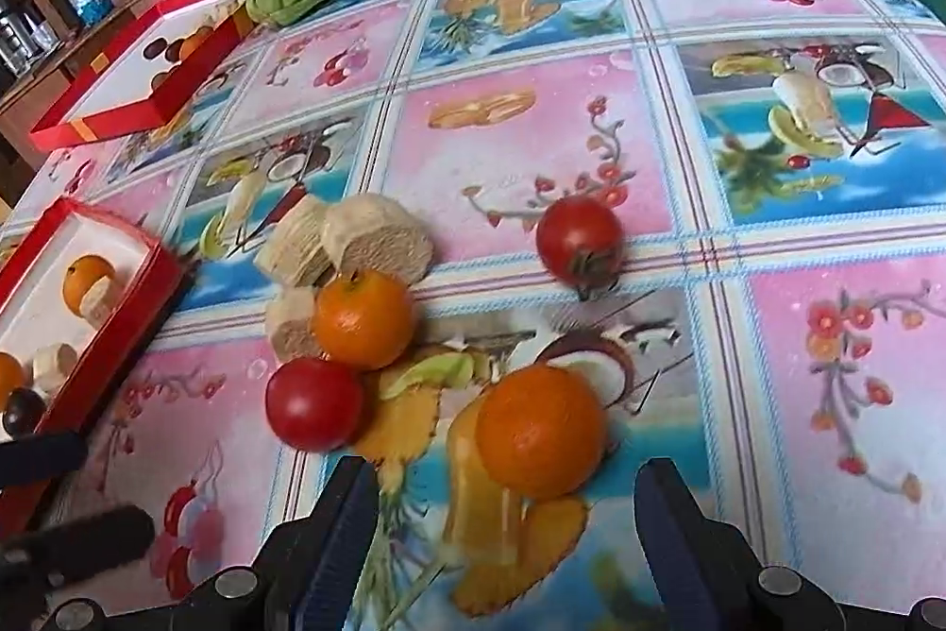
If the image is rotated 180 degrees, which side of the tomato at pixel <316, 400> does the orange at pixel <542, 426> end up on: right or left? Left
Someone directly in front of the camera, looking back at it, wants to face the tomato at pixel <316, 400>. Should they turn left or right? Right
